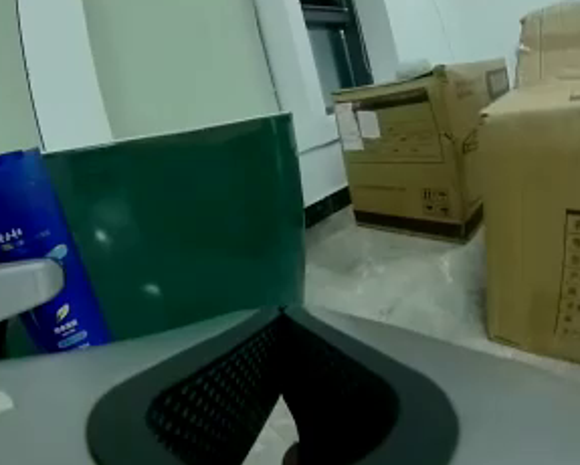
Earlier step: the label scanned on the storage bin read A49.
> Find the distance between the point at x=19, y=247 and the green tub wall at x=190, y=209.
9.7 in
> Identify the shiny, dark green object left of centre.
It is a smooth, glossy green panel or wall with a straight top edge.
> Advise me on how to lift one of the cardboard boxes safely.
Support the box from underneath with a firm, even hold and keep it upright.
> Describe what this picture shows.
A wrist or gripper camera looks past a dark gripper at a glossy green panel, a blue printed item on the left, and cardboard boxes on a pale floor by a wall.
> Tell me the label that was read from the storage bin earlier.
The storage bin's label was A49.
